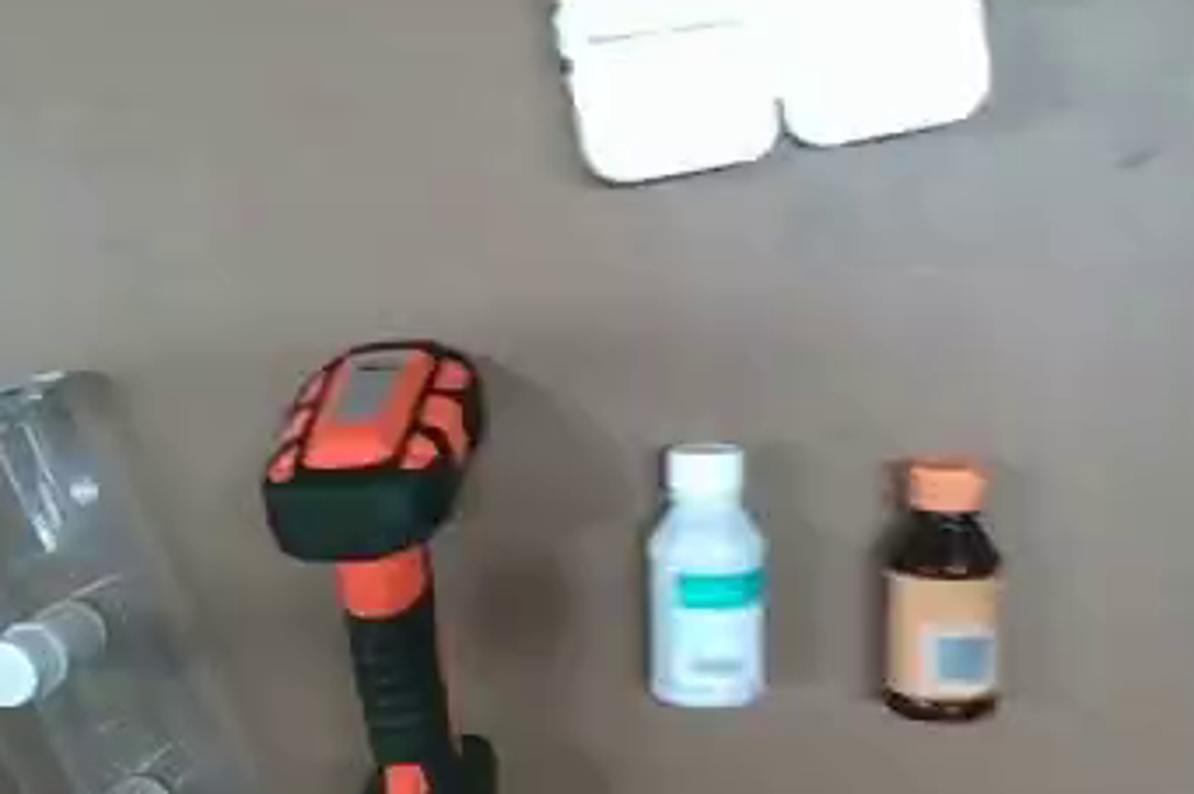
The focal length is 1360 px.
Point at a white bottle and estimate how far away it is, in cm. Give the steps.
Pixel: (709, 547)
Edge pixels: (707, 445), (707, 704)
Size in pixels = 704 - 445 = 259 px
Real size ~ 10.0 cm
Distance = focal length * real size / size in pixels = 1360 * 10.0 / 259 = 52.5 cm
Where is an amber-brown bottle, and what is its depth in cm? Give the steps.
Pixel: (943, 564)
Edge pixels: (940, 719), (946, 460)
Size in pixels = sqrt((946 - 940)**2 + (719 - 460)**2) = 259 px
Real size ~ 10.0 cm
Distance = focal length * real size / size in pixels = 1360 * 10.0 / 259 = 52.5 cm
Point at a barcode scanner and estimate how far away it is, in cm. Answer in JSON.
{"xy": [383, 431], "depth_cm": 47.8}
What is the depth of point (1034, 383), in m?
0.53
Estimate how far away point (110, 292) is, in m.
0.55
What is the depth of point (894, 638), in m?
0.53
